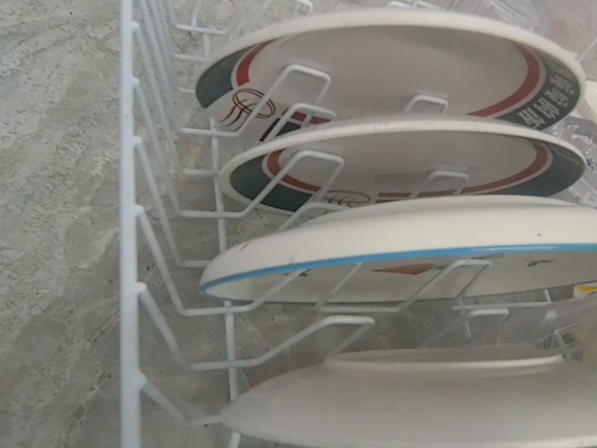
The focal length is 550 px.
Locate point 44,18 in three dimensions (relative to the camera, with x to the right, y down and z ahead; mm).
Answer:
(-143, -113, 358)

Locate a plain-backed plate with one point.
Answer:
(445, 409)

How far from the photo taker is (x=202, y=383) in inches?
11.45

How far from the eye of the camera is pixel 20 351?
0.892 feet

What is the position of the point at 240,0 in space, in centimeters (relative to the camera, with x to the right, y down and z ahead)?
(-3.9, -15.8, 42.8)

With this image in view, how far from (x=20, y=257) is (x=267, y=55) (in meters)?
0.149

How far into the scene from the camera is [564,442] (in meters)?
0.149

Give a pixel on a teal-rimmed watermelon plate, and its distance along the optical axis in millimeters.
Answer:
(445, 247), 148 millimeters

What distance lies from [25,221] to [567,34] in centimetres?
60.4

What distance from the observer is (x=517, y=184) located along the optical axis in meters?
0.259

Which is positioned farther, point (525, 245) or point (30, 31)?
point (30, 31)

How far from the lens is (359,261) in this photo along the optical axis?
0.159m

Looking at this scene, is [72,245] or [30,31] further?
[30,31]

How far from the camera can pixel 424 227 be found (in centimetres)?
15.3

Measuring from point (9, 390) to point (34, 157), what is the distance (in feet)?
0.362

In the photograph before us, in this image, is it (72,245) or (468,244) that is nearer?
(468,244)

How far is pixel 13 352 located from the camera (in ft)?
0.888

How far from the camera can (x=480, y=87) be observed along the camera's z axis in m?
0.255

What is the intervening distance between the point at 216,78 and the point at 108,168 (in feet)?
0.331
